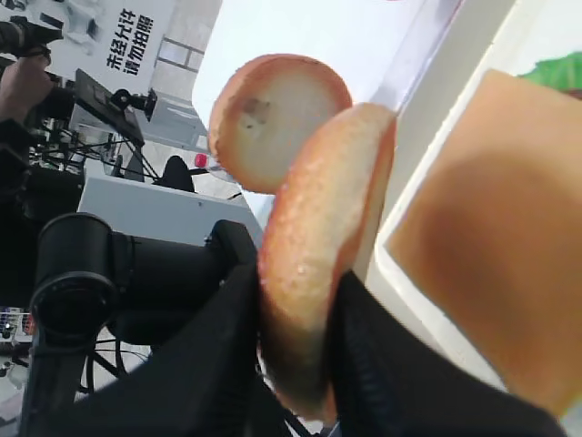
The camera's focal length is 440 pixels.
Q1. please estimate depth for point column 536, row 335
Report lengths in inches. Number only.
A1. 5.3

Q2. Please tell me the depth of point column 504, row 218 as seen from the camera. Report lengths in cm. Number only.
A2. 14.9

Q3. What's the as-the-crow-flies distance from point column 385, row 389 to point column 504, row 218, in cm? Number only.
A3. 10.4

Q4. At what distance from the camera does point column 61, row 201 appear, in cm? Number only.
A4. 76.1

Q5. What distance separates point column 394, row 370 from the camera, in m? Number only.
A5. 0.070

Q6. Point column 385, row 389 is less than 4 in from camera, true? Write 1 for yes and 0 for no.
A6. 1

